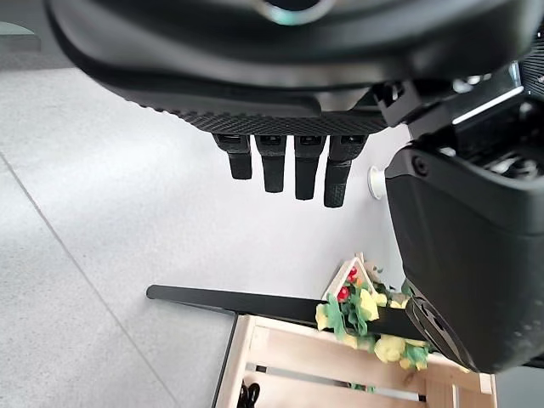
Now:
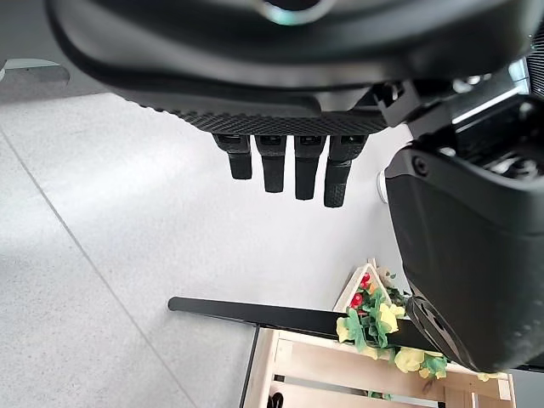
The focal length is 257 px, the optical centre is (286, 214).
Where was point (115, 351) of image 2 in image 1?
[87, 339]
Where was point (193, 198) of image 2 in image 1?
[176, 184]
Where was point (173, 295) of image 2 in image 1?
[152, 283]
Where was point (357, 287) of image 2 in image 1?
[344, 281]
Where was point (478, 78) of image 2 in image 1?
on the gripper
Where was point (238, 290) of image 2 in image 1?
[222, 280]
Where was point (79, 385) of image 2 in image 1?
[48, 373]
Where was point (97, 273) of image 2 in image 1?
[69, 257]
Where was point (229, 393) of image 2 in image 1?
[209, 385]
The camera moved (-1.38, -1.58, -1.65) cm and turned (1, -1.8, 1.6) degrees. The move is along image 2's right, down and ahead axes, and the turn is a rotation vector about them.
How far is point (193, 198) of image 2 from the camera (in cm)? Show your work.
In image 1: (176, 184)
Lens distortion: small
Without the rotation = (176, 184) rotated by (-1, 1.8, -1.6) degrees = (185, 192)
Shift in x = 185 - 193 = -8 px, too small to triangulate
Estimated depth: about 68.7 cm
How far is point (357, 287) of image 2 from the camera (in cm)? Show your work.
In image 1: (344, 281)
Lens distortion: small
Without the rotation = (344, 281) rotated by (-1, 1.8, -1.6) degrees = (355, 285)
Shift in x = 355 - 357 = -2 px, too small to triangulate
Estimated depth: about 133.4 cm
